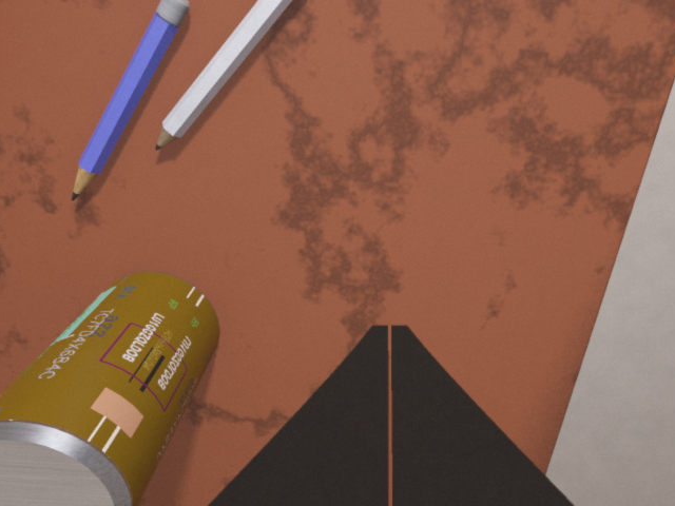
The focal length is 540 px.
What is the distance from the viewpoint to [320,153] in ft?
0.858

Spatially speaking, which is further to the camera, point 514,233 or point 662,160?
point 662,160

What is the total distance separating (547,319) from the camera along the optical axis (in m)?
0.289

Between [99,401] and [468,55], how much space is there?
0.677ft

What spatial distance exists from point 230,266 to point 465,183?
0.425 feet

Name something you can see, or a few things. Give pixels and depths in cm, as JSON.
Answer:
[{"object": "pencil", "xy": [130, 90], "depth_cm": 24.7}, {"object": "can", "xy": [91, 403], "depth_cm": 20.2}]

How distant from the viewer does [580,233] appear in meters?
0.267

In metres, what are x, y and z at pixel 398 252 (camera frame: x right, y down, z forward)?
(0.032, 0.000, 0.280)

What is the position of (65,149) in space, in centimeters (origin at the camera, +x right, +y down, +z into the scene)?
(-13.1, -5.0, 27.1)

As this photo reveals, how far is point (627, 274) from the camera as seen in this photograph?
1176 millimetres

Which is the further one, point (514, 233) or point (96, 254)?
point (96, 254)

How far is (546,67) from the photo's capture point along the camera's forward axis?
0.777 ft

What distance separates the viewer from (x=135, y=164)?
0.272 m

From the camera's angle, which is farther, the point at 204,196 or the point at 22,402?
the point at 204,196

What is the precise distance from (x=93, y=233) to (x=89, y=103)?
0.218 ft

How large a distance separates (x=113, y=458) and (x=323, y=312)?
131 mm

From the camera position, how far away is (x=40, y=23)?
0.248 m

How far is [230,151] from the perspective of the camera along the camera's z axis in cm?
26.5
